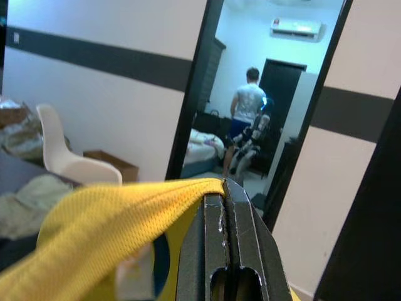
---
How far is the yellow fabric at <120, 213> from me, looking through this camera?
Roughly 3.7 in
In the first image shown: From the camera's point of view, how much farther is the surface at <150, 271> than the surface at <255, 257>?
Roughly 2.0 in
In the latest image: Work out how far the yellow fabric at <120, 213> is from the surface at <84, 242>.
Roughly 0.8 in
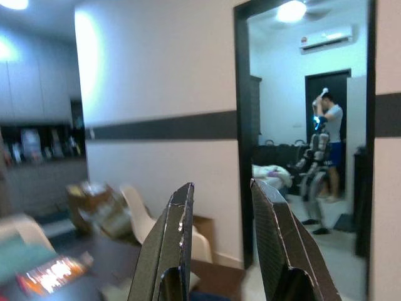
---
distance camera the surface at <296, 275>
Roughly 2.6 in
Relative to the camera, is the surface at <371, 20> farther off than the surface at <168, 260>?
Yes
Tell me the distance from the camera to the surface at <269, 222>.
Roughly 3.3 in
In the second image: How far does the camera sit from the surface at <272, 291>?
Roughly 2.9 in
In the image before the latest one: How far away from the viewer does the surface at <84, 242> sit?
Roughly 3.8 in
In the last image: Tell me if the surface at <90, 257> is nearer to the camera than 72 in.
Yes
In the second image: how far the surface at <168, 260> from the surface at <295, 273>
Roughly 1.3 in
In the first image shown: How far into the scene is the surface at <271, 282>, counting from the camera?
Roughly 2.4 in
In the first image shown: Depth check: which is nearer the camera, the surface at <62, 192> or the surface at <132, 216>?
The surface at <132, 216>
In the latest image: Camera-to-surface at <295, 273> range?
Roughly 2.6 in
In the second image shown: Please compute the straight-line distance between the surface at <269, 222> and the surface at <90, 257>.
Roughly 41.0 in
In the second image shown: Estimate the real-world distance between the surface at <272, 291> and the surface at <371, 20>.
Roughly 59.1 in
